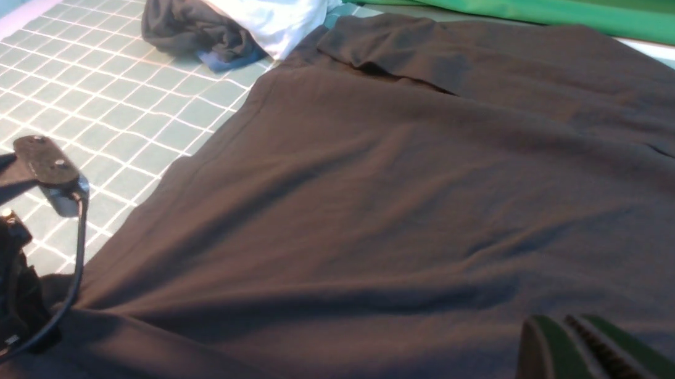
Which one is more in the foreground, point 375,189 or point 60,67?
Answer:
Point 375,189
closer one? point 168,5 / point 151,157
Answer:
Point 151,157
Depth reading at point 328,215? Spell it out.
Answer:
Fifty-one centimetres
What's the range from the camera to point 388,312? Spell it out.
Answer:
Forty-three centimetres
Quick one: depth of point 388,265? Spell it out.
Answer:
Forty-five centimetres
